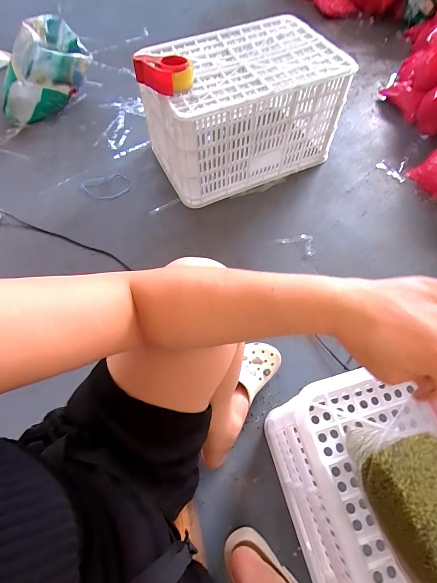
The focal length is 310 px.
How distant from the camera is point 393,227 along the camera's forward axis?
3.338 ft

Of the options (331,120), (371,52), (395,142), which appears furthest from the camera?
(371,52)

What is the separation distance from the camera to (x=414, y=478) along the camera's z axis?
306 mm

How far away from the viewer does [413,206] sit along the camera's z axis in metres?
1.06

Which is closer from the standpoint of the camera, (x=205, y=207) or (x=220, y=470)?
(x=220, y=470)

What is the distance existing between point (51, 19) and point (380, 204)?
60.62 inches

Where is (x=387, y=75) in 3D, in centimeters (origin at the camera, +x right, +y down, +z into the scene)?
(79.3, -100.9, 142.9)

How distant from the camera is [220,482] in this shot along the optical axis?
0.69 meters

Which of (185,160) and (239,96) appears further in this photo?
(185,160)

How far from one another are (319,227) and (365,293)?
0.83 m

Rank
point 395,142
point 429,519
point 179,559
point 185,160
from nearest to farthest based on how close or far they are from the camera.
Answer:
point 429,519 < point 179,559 < point 185,160 < point 395,142

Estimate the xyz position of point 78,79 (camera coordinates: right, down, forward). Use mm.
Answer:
(-582, -881, 1267)

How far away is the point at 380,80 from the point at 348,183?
703 millimetres

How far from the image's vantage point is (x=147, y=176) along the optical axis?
1.15 meters

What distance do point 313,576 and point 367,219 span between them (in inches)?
38.21

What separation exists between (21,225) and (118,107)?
68.1cm

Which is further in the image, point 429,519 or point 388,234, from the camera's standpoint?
point 388,234

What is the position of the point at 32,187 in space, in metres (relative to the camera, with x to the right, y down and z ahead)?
(-0.726, -0.407, 1.192)

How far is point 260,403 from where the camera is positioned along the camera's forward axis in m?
0.76

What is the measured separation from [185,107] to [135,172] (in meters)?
0.40

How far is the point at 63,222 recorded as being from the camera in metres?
1.20

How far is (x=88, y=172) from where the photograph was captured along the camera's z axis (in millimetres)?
1167

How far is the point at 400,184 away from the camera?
1111mm
